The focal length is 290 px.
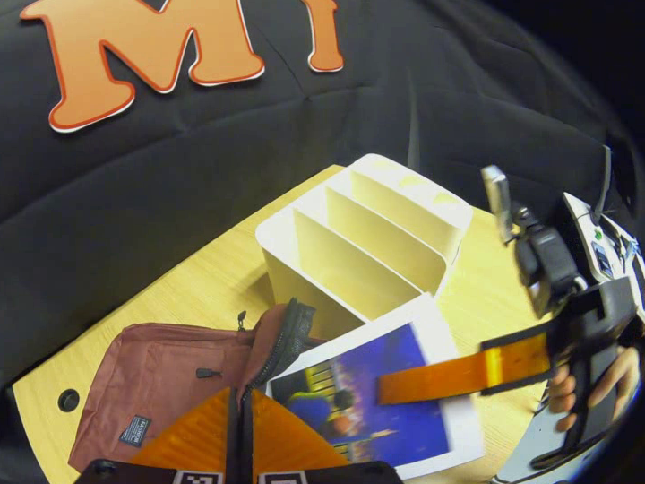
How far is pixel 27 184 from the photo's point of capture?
0.201m

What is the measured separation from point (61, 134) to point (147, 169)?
154 millimetres

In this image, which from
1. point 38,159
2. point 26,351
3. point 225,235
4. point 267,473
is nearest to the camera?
point 267,473

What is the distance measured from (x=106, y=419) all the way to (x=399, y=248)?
48.5cm

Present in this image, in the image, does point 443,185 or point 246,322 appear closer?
point 246,322

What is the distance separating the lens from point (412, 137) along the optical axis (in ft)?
3.241

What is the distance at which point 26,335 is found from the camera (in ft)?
0.852

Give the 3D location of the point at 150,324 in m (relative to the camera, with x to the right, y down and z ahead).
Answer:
(-0.220, 0.122, 0.308)

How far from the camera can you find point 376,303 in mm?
402

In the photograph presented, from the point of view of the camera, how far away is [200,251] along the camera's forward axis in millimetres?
578

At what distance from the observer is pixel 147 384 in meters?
0.255

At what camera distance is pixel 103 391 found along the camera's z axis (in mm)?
229

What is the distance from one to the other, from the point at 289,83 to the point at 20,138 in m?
0.501

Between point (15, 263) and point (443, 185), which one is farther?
point (443, 185)

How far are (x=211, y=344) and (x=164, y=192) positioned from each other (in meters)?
0.290

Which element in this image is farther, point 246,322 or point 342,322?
point 246,322

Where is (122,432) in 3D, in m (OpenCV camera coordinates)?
(-0.210, 0.246, 0.193)

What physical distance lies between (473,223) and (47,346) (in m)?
1.001

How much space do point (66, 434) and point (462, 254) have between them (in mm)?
874

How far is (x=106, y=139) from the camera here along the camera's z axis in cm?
27.6

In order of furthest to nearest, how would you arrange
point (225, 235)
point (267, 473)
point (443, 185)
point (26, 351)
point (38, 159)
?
point (443, 185), point (225, 235), point (26, 351), point (38, 159), point (267, 473)

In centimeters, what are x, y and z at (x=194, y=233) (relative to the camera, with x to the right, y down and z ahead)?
(-25.1, -2.4, 52.8)

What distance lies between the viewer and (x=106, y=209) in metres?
0.328
